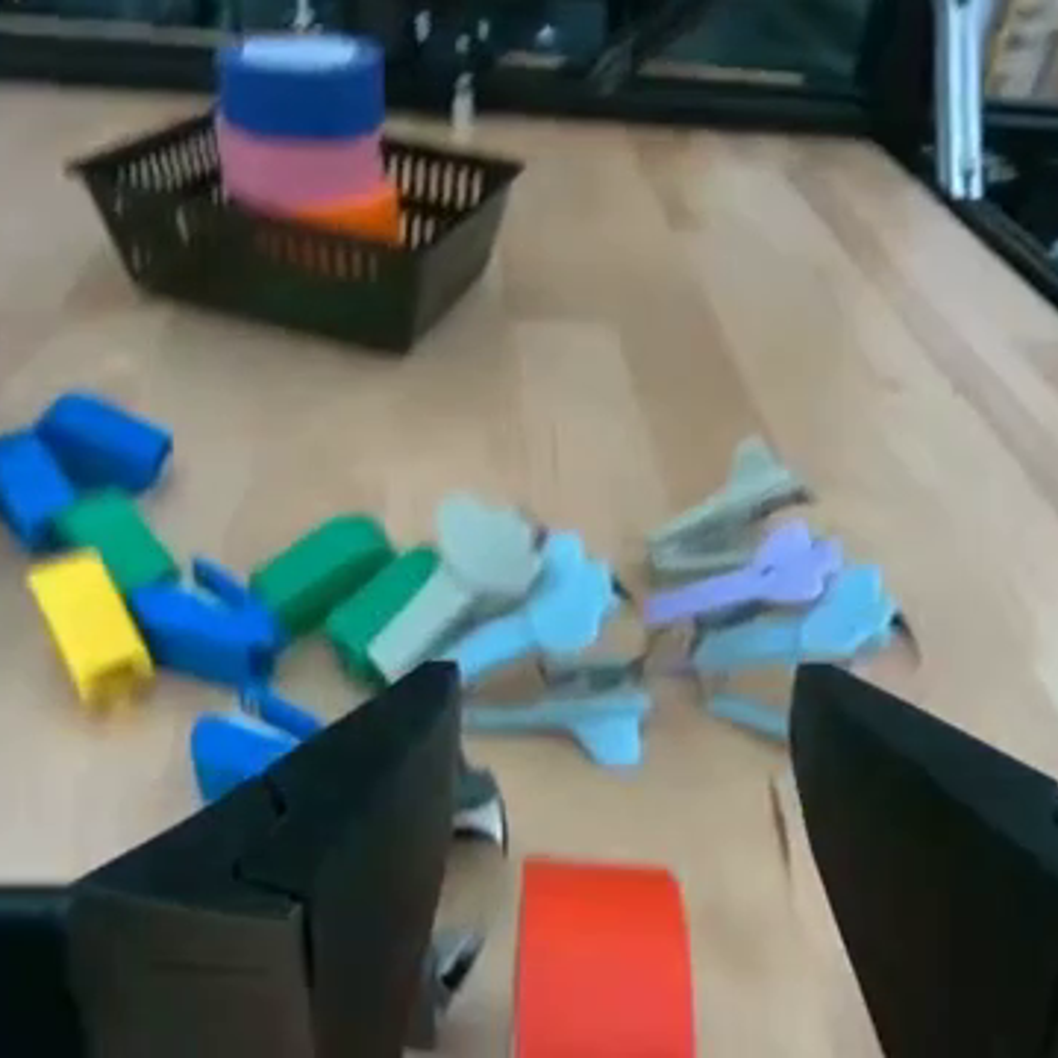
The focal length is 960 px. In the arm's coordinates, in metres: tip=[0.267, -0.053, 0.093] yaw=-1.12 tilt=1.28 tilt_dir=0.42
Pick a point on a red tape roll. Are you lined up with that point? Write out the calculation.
Red tape roll: pixel (601, 985)
Where the gripper would land, going straight down: (567, 939)
Gap right in the picture ≈ 0.005 m
Gap up in the picture ≈ -0.007 m
Picture right, in the arm's axes = (cos(yaw), sin(yaw)) = (cos(-1.12), sin(-1.12)) = (0.436, -0.900)
Picture up, in the arm's axes = (-sin(yaw), cos(yaw)) = (0.900, 0.436)
Move = gap right · picture right + gap up · picture up = 0.005 · (0.436, -0.900) + (-0.007) · (0.900, 0.436) = (-0.004, -0.008) m
Goal = tip + move = (0.267, -0.053) + (-0.004, -0.008) = (0.263, -0.061) m
Distance to move = √((-0.004)² + (-0.008)²) = 0.009 m
Lined up (within 0.02 m)? 0.009 < 0.02, so yes
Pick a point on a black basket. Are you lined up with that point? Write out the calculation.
Black basket: pixel (242, 263)
Where the gripper would land, going straight down: (567, 939)
Gap right in the picture ≈ -0.119 m
Gap up in the picture ≈ 0.286 m
Picture right, in the arm's axes = (cos(yaw), sin(yaw)) = (cos(-1.12), sin(-1.12)) = (0.436, -0.900)
Picture up, in the arm's axes = (-sin(yaw), cos(yaw)) = (0.900, 0.436)
Move = gap right · picture right + gap up · picture up = -0.119 · (0.436, -0.900) + 0.286 · (0.900, 0.436) = (0.206, 0.232) m
Goal = tip + move = (0.267, -0.053) + (0.206, 0.232) = (0.473, 0.179) m
Distance to move = √(0.206² + 0.232²) = 0.310 m
Lined up (within 0.02 m)? 0.310 ≥ 0.02, so no
